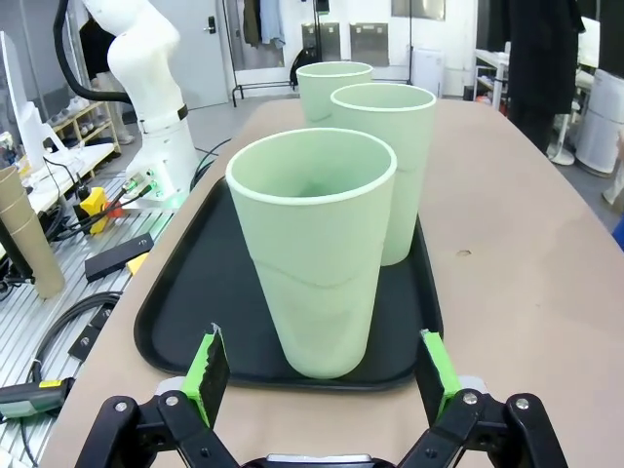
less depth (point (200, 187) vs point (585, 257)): Point (585, 257).
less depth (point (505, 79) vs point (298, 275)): Point (298, 275).
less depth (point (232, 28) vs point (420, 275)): Point (420, 275).
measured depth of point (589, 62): 199.6 cm.
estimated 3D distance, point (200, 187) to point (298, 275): 37.4 cm.
